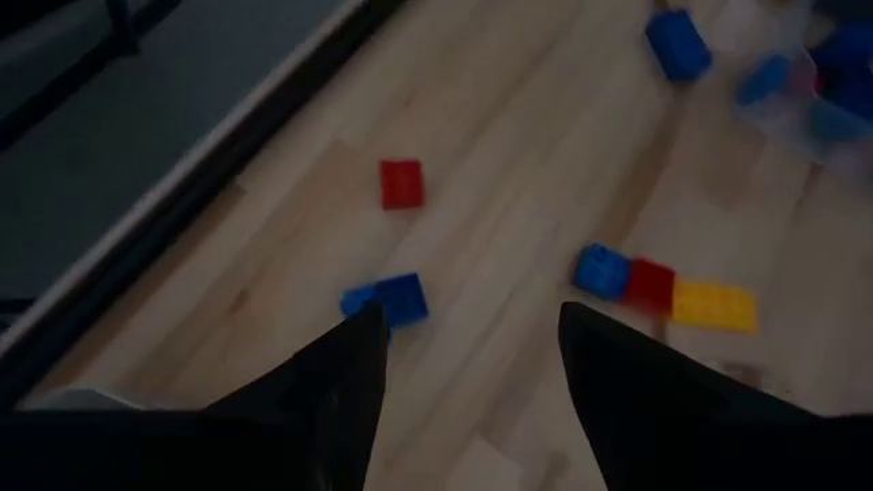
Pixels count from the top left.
If the small red brick at (401,171) tows the small blue brick at (602,274) behind it, which way is the pair heading in the image, right or left?
Left
When the wrist drifts left in the image from above the yellow brick at (714,306), is it going toward or away from the small red brick at (401,171)?
Toward
If a printer prints this photo starting from its top edge, which of the yellow brick at (714,306) or the small red brick at (401,171) gets printed first?
The small red brick
